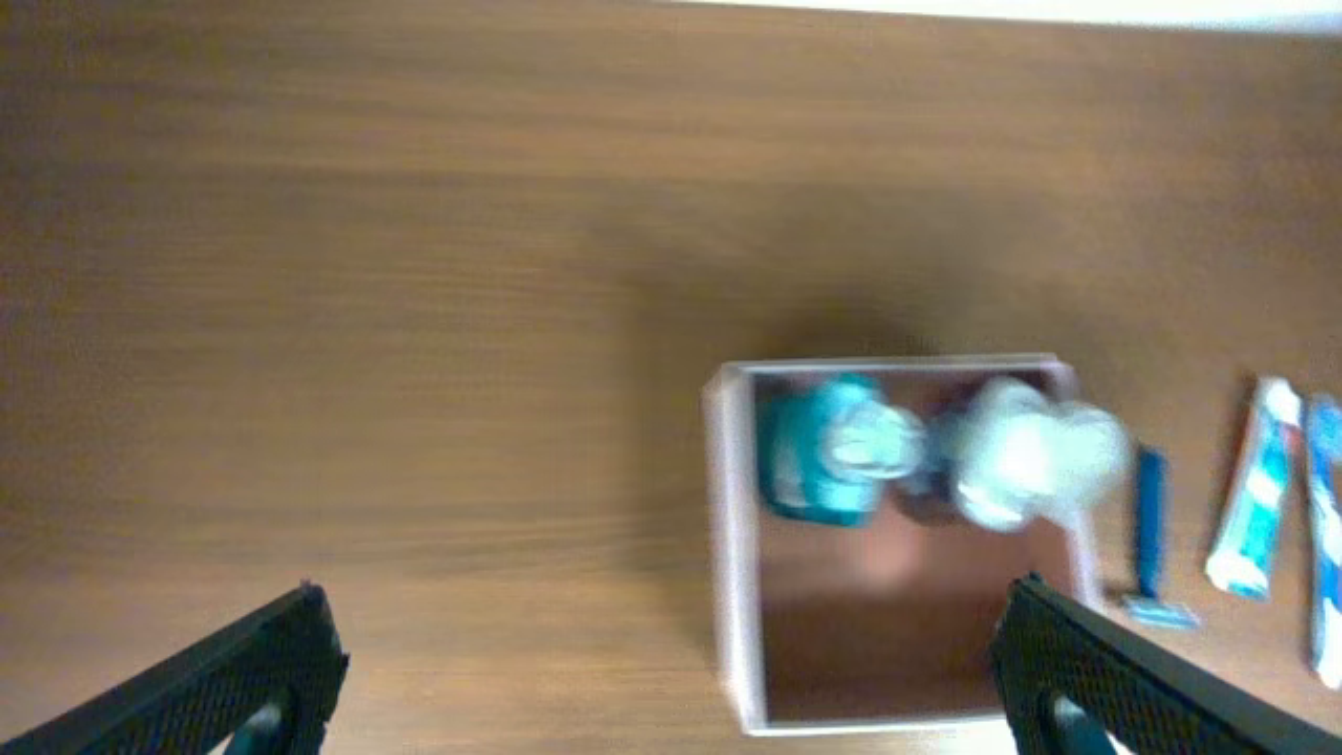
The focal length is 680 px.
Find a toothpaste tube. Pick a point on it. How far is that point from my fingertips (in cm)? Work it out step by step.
Where the fingertips would meet: at (665, 620), depth ≈ 9.5 cm
Toothpaste tube: at (1246, 544), depth ≈ 46.5 cm
Forward = object depth − fingertip depth = 46.5 − 9.5 = 37.0 cm
Right of the fingertips ≈ 39.8 cm
Down from the fingertips ≈ 8.0 cm
Total distance = √(forward² + right² + down²) = √(37.0² + 39.8² + 8.0²) = 54.9 cm
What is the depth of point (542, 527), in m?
0.44
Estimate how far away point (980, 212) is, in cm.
49.8
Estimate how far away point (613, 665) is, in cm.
42.8
